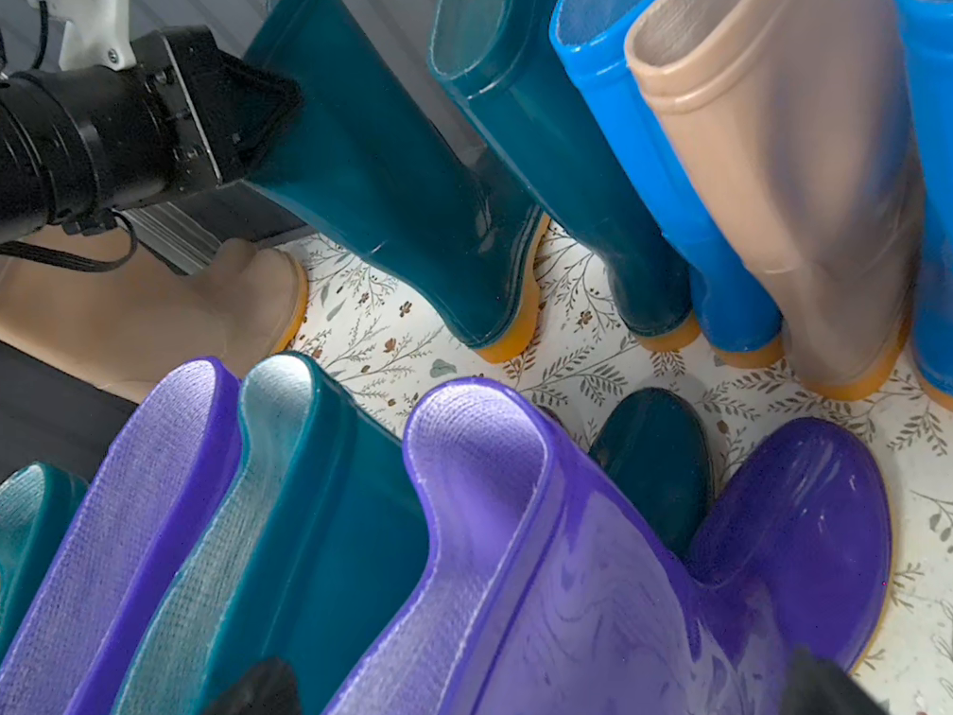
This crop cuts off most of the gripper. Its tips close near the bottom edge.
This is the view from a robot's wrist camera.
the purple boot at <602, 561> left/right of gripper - Right
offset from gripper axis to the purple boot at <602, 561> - Right 1.2 cm, down 3.3 cm
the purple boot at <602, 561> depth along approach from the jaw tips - 5.9 cm
